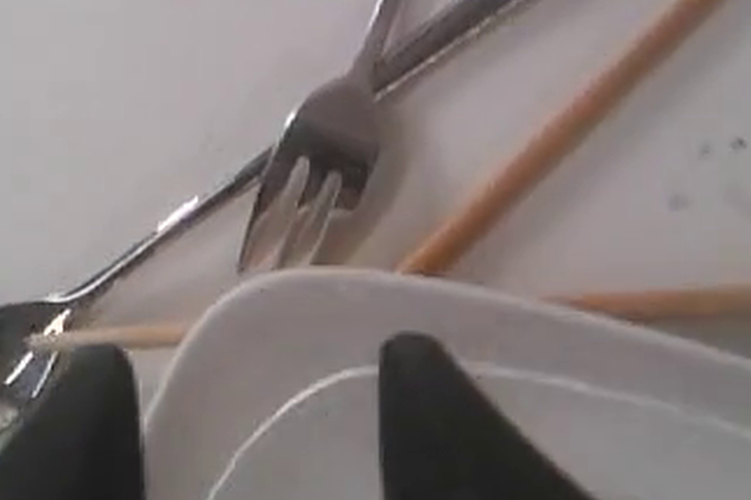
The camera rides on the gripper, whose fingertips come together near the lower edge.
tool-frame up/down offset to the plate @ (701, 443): down 7.5 centimeters
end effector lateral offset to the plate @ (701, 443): right 10.8 centimeters
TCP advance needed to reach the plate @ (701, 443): 12.1 centimeters
